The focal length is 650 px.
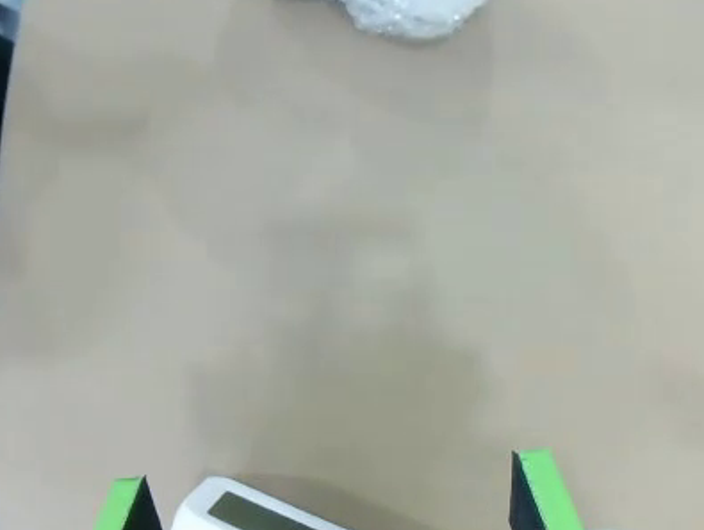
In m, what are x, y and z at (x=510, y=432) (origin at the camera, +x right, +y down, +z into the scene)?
(0.091, 0.094, 0.351)

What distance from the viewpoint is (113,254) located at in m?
0.375

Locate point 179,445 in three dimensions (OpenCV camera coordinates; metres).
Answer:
(-0.103, 0.107, 0.367)

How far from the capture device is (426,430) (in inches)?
13.99

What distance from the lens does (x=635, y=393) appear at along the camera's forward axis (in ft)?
1.134

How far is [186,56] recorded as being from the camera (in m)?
0.374

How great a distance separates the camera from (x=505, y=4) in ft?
1.176

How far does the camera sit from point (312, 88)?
36.7 centimetres

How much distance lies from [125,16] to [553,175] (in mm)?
281

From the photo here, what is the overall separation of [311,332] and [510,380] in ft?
0.380

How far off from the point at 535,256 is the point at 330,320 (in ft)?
0.396

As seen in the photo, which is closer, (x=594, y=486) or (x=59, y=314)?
(x=594, y=486)

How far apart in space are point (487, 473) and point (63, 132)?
1.093ft

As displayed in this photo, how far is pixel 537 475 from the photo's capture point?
4.96 inches

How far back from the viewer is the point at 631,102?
0.350 m

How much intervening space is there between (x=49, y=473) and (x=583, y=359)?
0.340 m

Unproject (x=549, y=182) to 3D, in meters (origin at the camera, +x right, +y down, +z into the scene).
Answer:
(0.112, -0.047, 0.354)

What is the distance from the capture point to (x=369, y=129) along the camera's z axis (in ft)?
1.192

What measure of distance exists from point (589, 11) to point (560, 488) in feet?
1.056
